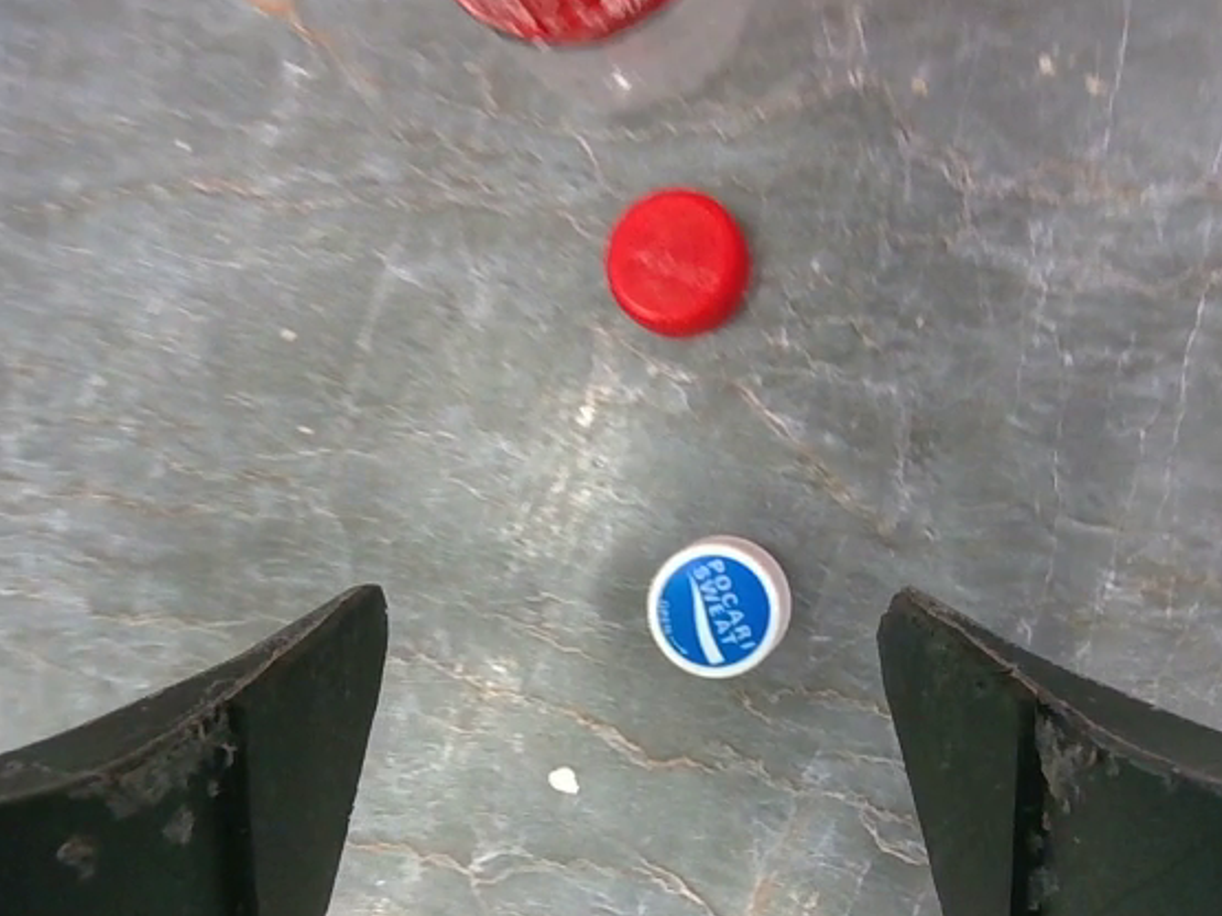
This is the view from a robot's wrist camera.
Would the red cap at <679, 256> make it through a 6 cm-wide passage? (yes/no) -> Yes.
